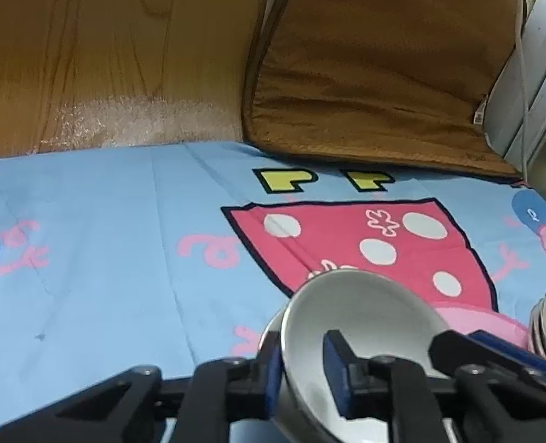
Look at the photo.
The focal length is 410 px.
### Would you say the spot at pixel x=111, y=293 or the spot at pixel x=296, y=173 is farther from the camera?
spot at pixel x=296, y=173

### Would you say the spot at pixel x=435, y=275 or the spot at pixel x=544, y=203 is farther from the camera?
spot at pixel x=544, y=203

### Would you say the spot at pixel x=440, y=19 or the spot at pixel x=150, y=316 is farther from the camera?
spot at pixel x=440, y=19

